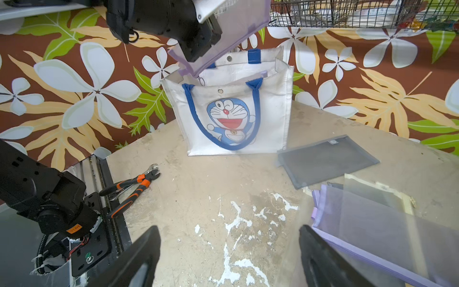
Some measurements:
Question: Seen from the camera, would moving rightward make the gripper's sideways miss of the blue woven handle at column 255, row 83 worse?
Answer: no

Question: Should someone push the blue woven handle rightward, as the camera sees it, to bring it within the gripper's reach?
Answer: no

